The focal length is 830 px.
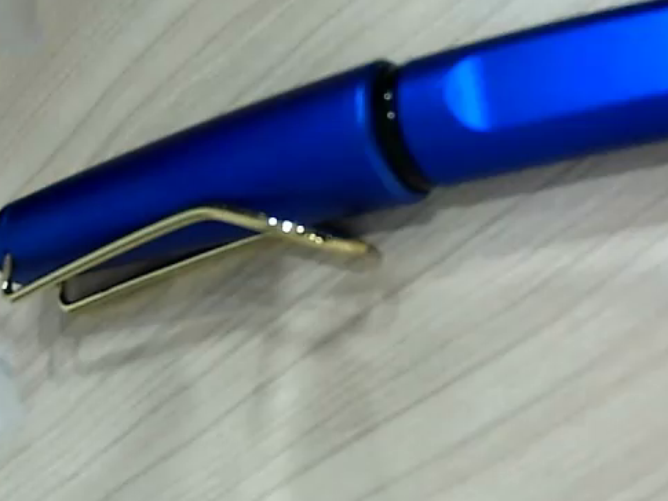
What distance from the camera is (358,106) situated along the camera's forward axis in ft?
0.230

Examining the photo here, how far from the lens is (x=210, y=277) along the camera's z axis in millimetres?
90

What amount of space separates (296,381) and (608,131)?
38mm

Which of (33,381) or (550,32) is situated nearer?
(550,32)

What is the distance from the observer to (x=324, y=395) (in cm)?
7.6

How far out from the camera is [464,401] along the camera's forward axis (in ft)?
0.221

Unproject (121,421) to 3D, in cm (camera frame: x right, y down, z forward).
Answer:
(-2.5, 2.0, 9.1)

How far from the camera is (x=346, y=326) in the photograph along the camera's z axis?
77 mm

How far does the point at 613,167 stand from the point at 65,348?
7.2cm

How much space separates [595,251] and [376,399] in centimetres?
2.4

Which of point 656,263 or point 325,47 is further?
point 325,47

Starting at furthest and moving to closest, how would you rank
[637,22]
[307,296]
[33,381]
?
[33,381], [307,296], [637,22]

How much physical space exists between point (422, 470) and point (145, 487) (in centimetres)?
3.5

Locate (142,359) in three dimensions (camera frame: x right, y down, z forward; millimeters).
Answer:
(-22, 13, 92)

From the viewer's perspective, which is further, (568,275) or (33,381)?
(33,381)

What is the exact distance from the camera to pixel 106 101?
0.113 meters

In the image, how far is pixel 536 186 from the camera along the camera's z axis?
69 mm

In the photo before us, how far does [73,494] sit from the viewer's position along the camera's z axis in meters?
0.093

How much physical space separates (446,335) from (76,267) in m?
0.046

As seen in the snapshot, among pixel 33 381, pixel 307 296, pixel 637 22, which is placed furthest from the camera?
pixel 33 381

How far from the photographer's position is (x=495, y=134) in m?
0.066

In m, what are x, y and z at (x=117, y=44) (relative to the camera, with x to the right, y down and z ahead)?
(-0.033, -0.031, 0.116)
